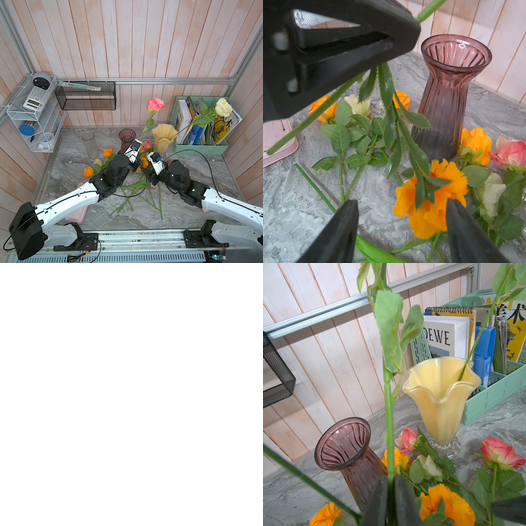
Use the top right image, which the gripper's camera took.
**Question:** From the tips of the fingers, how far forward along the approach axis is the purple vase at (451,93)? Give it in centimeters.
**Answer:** ~19.0 centimeters.

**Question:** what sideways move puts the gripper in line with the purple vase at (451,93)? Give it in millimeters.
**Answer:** 70 millimeters right.

